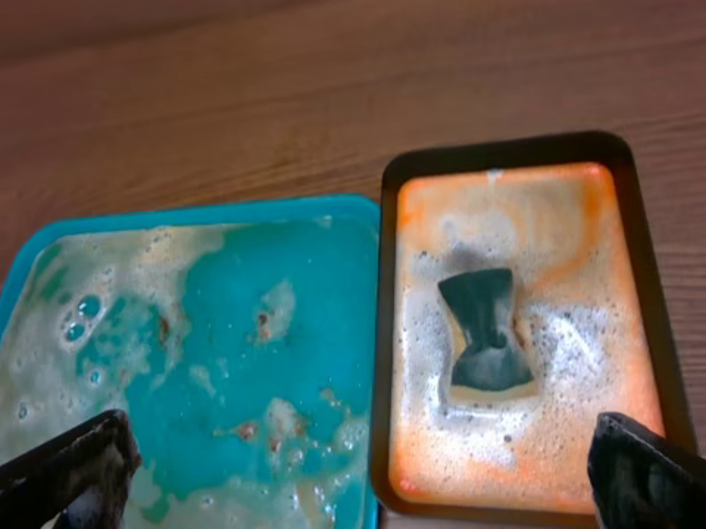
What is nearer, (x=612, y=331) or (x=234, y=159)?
(x=612, y=331)

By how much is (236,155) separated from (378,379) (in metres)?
0.300

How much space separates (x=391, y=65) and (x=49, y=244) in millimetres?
421

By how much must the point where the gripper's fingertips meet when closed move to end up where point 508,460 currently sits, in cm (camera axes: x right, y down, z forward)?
(10.0, 9.3, 21.3)

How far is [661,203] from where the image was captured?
36.1 cm

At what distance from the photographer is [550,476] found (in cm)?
29.7

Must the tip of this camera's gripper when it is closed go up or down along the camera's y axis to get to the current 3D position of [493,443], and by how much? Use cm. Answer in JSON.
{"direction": "down", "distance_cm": 8.4}

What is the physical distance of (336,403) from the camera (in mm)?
361

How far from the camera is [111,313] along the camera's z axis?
0.459 metres

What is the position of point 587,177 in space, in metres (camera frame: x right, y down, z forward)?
(0.186, -0.070, 0.375)

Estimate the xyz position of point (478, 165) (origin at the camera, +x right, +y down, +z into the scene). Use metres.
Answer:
(0.105, -0.083, 0.397)

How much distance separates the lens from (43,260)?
516mm

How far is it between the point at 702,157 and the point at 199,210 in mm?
438

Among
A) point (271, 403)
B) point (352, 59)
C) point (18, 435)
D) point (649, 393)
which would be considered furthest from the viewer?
point (352, 59)

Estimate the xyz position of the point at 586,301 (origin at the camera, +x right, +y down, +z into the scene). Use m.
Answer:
(0.166, 0.027, 0.336)

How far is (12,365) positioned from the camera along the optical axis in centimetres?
46.6

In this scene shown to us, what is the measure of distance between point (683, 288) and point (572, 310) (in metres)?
0.078

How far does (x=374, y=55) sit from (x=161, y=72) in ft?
0.948

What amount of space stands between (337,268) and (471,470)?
7.44 inches

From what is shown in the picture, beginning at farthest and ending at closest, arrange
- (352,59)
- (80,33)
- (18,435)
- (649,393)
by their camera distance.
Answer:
(80,33) > (352,59) > (18,435) > (649,393)

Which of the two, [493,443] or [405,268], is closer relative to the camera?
[493,443]

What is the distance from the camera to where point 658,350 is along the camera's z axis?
1.005ft

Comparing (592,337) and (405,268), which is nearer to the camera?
(592,337)

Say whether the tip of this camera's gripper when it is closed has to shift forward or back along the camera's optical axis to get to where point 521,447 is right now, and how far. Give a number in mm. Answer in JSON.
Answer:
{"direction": "forward", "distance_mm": 214}

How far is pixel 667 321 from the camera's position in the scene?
0.309m

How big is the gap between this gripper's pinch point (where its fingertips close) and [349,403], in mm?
272

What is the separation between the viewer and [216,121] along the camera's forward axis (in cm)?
54.5
